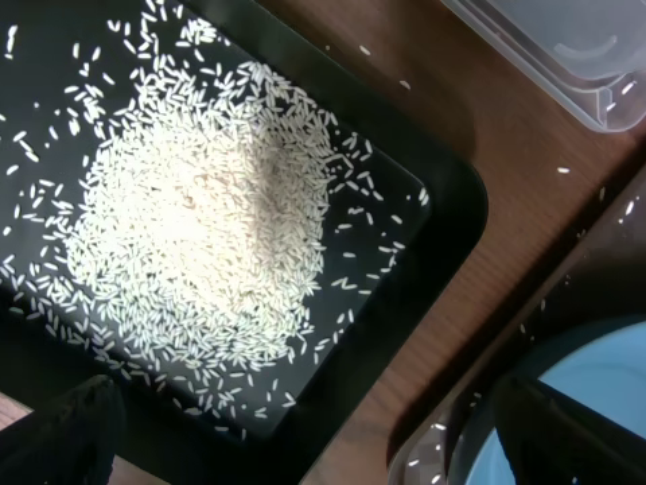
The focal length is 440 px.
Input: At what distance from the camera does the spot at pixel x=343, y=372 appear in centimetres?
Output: 21.9
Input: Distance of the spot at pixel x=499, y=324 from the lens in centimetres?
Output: 23.9
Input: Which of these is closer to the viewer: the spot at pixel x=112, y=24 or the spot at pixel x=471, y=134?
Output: spot at pixel x=112, y=24
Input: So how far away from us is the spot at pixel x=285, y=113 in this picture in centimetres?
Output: 20.6
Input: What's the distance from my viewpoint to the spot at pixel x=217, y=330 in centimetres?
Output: 21.7
